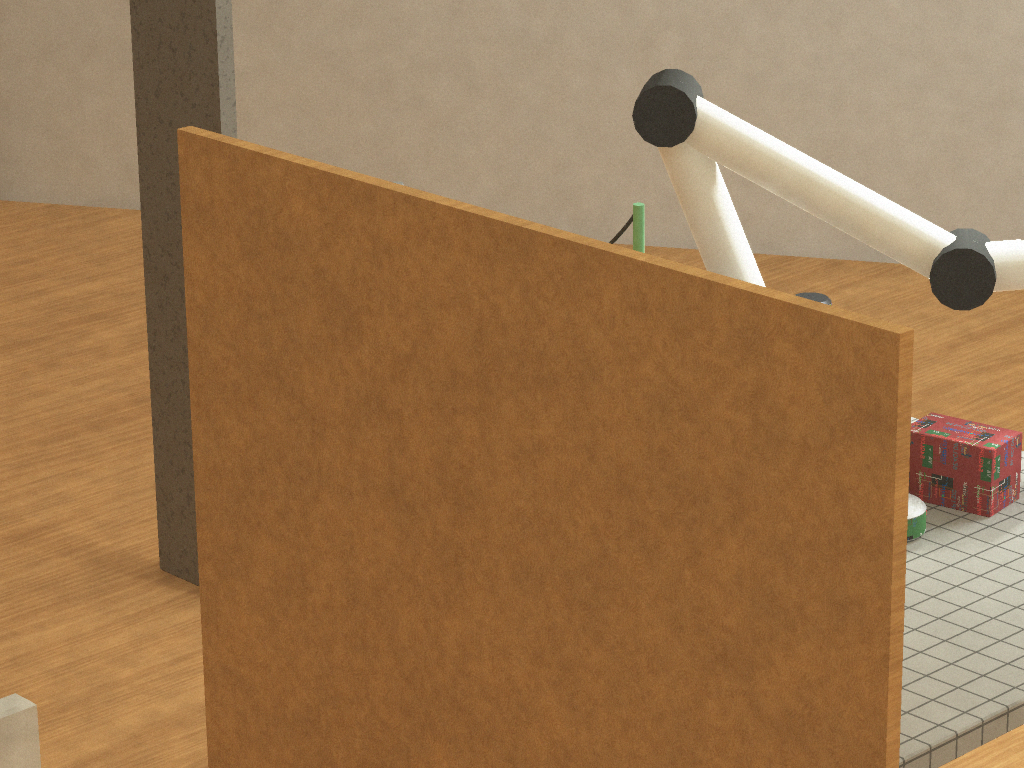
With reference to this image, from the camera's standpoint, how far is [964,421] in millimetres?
3553

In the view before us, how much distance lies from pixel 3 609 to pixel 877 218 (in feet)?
5.927

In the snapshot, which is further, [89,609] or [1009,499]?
[89,609]

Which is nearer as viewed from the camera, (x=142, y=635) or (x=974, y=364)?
(x=142, y=635)

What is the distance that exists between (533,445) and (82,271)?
11.479 feet

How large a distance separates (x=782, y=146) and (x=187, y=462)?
1.500 metres

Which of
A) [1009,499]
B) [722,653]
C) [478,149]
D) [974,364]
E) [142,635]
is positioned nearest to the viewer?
[722,653]

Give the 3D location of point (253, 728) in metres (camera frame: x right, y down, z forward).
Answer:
(-0.307, 0.409, 3.628)

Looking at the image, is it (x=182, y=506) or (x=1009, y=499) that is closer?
(x=1009, y=499)

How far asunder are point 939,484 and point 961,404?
215.9 centimetres

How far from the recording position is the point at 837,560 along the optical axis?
286.1cm

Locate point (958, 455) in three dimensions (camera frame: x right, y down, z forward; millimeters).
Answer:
(511, 82, 3493)

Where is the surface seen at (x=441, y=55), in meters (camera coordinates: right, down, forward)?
(-0.153, -0.711, 6.614)

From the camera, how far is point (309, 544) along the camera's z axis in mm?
3459

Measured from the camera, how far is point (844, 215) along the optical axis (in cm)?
361.3

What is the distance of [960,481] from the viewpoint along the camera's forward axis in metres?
3.501

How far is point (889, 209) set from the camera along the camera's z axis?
3.608 m

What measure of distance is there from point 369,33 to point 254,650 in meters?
3.239

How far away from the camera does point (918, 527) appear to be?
3.422m

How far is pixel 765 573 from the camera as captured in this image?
2.935 metres

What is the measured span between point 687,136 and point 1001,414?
2.097 metres

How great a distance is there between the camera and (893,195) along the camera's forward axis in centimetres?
643.8

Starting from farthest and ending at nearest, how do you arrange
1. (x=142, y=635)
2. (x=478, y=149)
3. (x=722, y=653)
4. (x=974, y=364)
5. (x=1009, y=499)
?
(x=478, y=149) → (x=974, y=364) → (x=142, y=635) → (x=1009, y=499) → (x=722, y=653)
